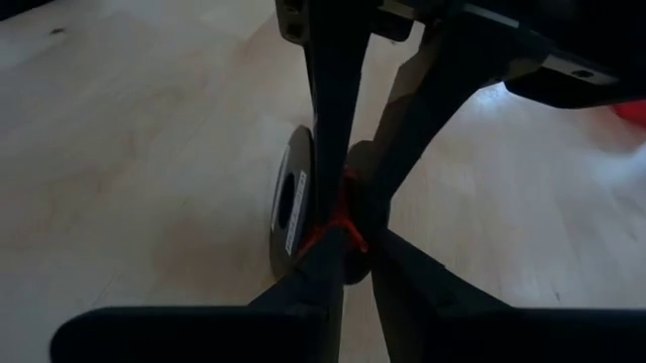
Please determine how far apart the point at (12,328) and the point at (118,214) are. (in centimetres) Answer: 5.3
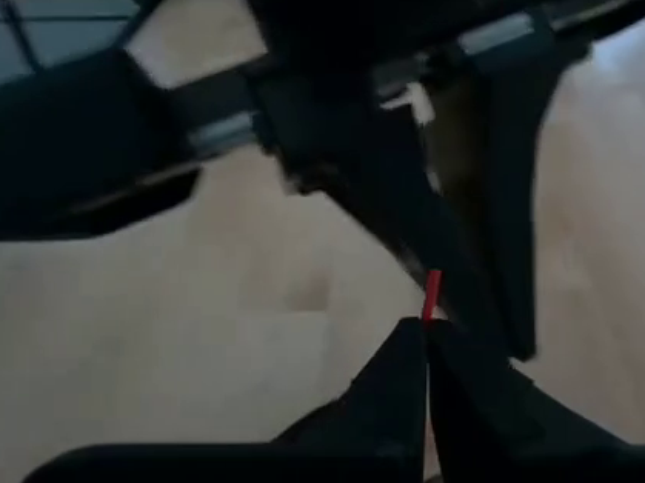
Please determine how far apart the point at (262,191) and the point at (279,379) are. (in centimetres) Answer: 12.8
